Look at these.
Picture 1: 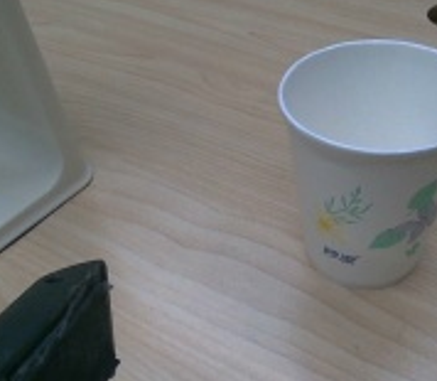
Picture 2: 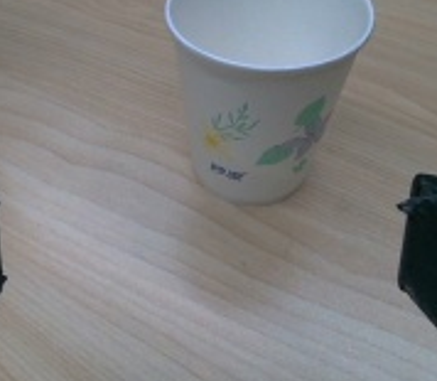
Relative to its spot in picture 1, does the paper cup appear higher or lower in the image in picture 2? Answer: higher
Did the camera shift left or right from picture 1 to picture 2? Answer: right
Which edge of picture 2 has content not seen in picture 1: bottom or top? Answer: bottom
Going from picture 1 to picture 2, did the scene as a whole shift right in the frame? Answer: no
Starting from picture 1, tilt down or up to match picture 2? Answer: down
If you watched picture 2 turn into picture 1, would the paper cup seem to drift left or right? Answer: right
